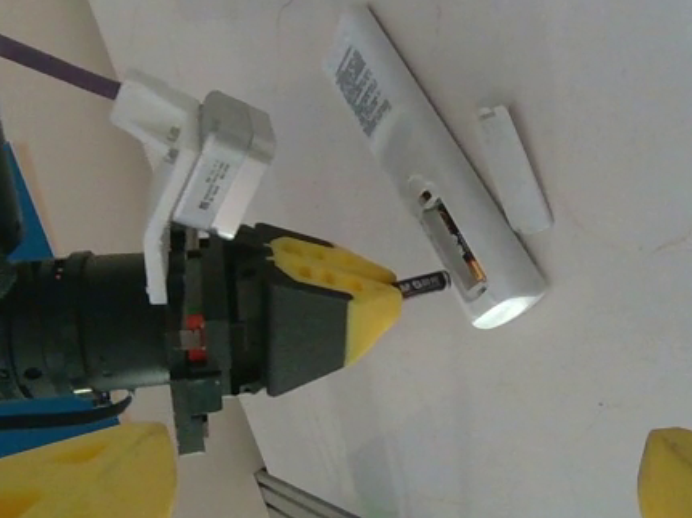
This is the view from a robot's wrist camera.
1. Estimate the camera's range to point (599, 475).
12.2 in
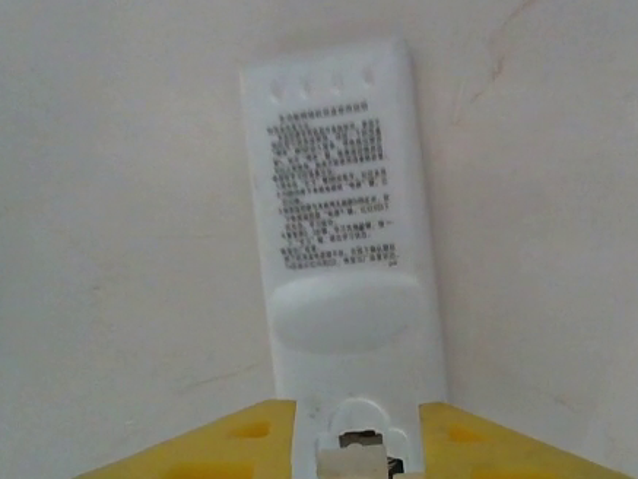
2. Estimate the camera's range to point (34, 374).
7.8 in
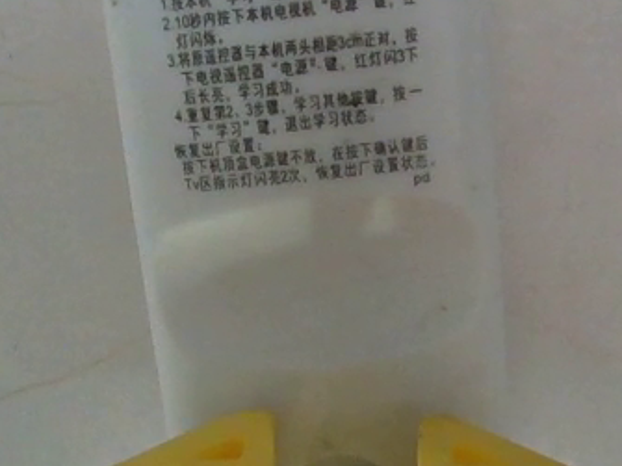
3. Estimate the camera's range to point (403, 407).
4.0 in
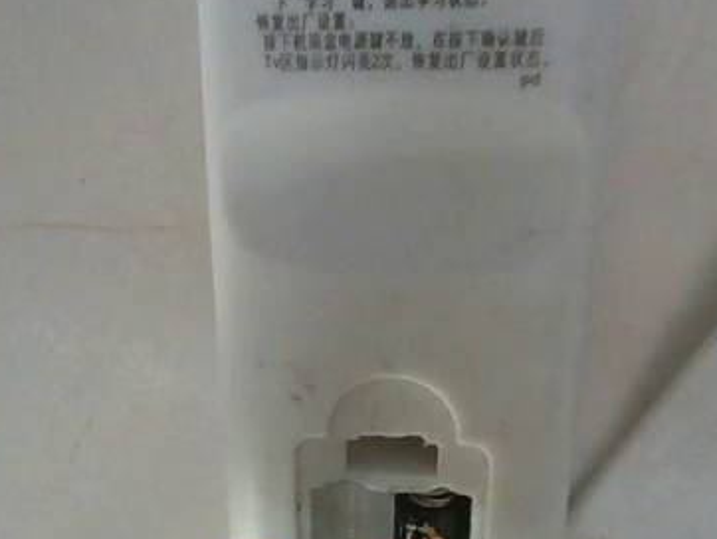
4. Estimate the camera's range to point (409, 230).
3.6 in
